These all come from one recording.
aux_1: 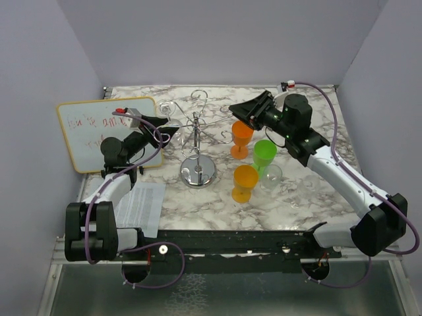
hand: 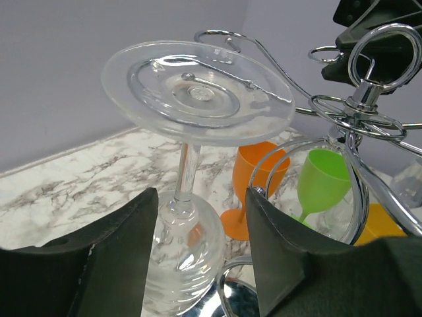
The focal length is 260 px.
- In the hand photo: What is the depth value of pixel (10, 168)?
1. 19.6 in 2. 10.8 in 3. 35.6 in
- 1
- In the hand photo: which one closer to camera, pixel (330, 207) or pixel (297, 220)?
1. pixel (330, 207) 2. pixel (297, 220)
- 1
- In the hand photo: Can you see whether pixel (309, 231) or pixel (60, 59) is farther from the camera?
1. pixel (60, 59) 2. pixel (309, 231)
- 1
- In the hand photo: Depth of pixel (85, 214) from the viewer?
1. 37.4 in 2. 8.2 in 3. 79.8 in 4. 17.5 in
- 4
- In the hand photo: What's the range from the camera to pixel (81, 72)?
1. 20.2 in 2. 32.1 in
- 1
